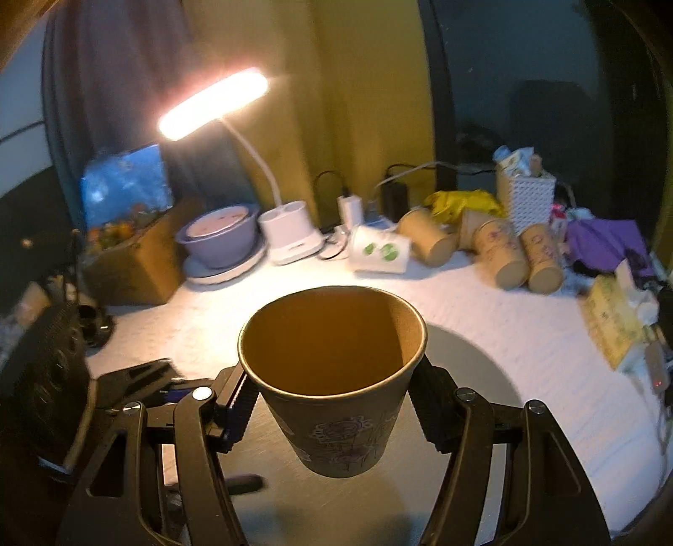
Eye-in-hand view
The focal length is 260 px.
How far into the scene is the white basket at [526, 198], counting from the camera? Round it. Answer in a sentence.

The white basket at [526, 198] is at a depth of 0.34 meters.

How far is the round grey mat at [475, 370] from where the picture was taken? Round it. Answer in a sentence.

Measured from the camera, the round grey mat at [475, 370] is 0.22 meters away.

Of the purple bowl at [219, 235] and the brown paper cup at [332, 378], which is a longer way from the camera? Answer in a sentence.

From the camera's viewpoint, the farther of the purple bowl at [219, 235] and the brown paper cup at [332, 378] is the purple bowl.

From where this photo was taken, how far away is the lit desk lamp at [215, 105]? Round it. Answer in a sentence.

The z-distance from the camera to the lit desk lamp at [215, 105] is 0.25 meters.

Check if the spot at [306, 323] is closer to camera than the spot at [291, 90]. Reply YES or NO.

YES.

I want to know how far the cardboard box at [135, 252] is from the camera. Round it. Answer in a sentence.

Along the camera's viewing axis, the cardboard box at [135, 252] is 0.34 meters out.

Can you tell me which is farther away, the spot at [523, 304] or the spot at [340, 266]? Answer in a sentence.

Between the spot at [340, 266] and the spot at [523, 304], the one that lies farther from the camera is the spot at [340, 266].

